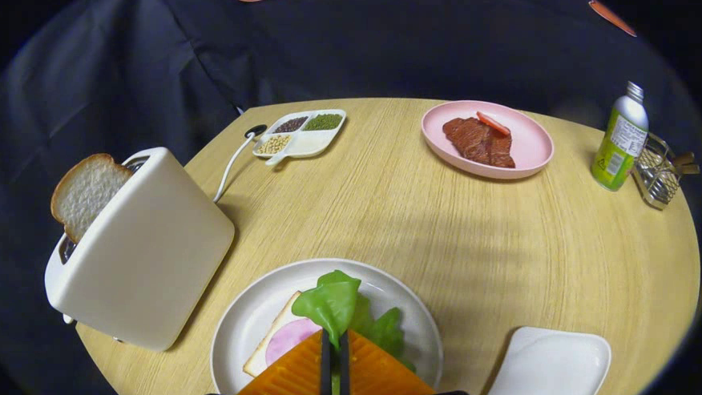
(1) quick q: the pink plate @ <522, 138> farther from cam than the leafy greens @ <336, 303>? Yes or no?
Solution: Yes.
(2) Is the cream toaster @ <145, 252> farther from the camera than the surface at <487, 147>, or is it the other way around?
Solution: surface at <487, 147>
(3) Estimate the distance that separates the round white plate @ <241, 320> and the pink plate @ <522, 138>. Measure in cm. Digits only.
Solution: 47.3
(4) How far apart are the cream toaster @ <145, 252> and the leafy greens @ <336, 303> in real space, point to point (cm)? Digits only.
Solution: 18.6
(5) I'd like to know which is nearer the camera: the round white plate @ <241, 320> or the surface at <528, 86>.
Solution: round white plate @ <241, 320>
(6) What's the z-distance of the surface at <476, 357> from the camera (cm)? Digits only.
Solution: 16.3
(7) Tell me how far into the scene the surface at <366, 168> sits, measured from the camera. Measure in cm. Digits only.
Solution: 37.3
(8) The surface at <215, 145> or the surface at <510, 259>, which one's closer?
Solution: surface at <510, 259>
